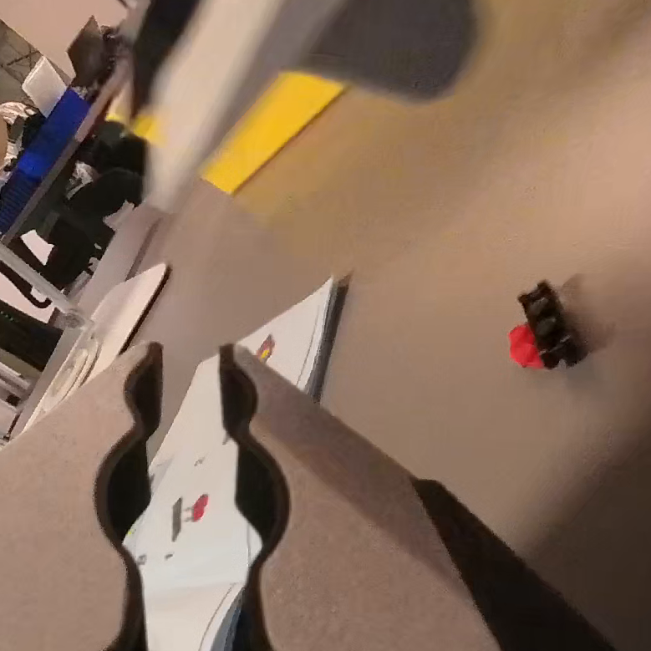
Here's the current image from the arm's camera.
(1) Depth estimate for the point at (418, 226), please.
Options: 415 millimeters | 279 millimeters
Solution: 279 millimeters
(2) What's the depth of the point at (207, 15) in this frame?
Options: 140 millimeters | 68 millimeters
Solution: 140 millimeters
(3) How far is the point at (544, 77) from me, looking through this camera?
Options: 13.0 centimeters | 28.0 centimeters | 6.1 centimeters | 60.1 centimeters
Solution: 28.0 centimeters
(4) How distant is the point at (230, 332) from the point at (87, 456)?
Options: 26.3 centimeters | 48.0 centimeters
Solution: 26.3 centimeters
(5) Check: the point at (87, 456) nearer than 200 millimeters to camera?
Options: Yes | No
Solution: Yes
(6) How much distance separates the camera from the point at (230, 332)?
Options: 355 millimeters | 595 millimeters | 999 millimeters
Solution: 355 millimeters
